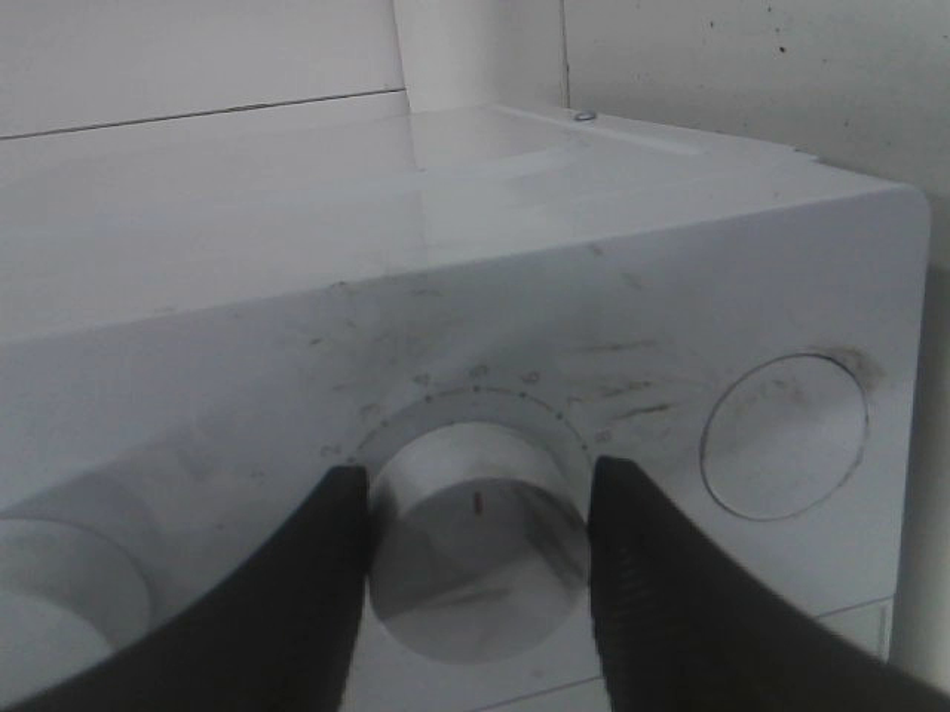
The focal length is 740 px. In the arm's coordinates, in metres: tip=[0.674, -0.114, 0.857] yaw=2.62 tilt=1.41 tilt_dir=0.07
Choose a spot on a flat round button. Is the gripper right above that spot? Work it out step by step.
Flat round button: pixel (783, 438)
Where the gripper would land: (476, 519)
Error right in the picture ≈ -0.009 m, ignoring height (the point only appears right of the landing spot because of the viewpoint)
Error up in the picture ≈ -0.012 m, ignoring height (the point only appears above the landing spot because of the viewpoint)
Picture right, in the arm's axes = (cos(yaw), sin(yaw)) = (cos(2.62), sin(2.62)) = (-0.867, 0.498)
Picture up, in the arm's axes = (-sin(yaw), cos(yaw)) = (-0.498, -0.867)
Move = error right * picture right + error up * picture up = -0.009 * (-0.867, 0.498) + (-0.012) * (-0.498, -0.867) = (0.014, 0.006) m
Target = tip + move = (0.674, -0.114) + (0.014, 0.006) = (0.688, -0.108) m
Length of the move = sqrt(0.014^2 + 0.006^2) = 0.015 m
Lined up (within 0.02 m)? 0.015 < 0.02, so yes
